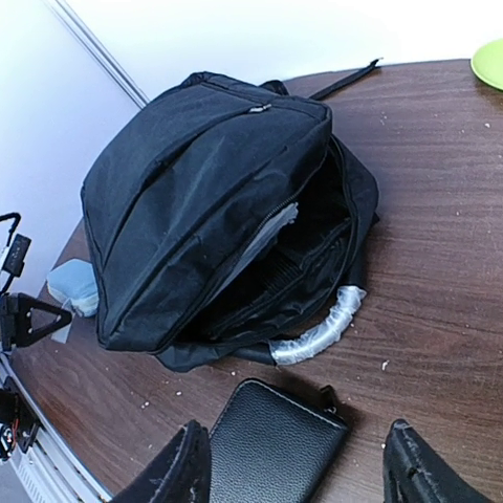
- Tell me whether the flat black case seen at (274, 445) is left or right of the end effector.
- For the flat black case seen at (274, 445), it's left.
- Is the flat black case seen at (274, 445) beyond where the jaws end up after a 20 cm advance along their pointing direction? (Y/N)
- N
